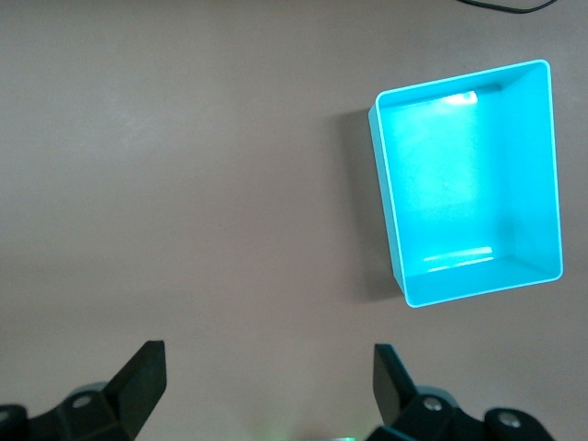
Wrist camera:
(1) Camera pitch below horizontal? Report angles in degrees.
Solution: Around 80 deg.
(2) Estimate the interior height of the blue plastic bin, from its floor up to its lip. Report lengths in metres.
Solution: Around 0.10 m.
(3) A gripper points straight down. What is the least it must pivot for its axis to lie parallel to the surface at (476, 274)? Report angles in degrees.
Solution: Around 3 deg.
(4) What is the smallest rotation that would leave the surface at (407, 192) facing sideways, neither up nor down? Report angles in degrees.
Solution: Around 89 deg.
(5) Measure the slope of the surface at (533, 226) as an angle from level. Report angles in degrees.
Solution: Around 85 deg.
